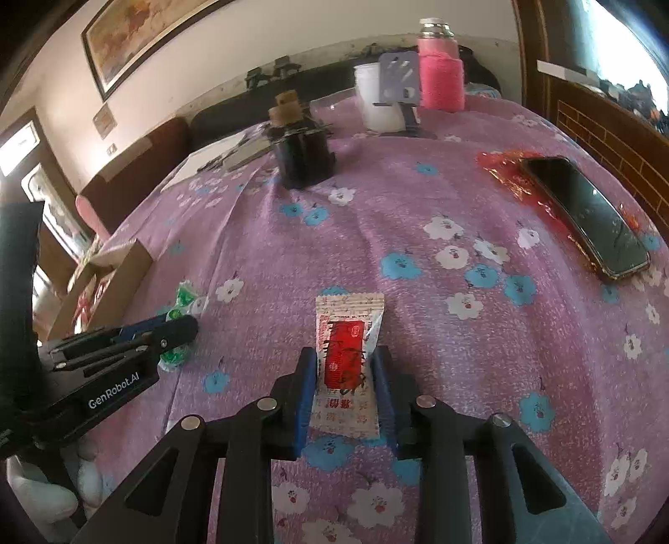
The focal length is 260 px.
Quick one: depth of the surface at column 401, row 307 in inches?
5.7 in

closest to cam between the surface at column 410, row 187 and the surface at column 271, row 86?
The surface at column 410, row 187

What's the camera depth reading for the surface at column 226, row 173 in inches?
14.9 in

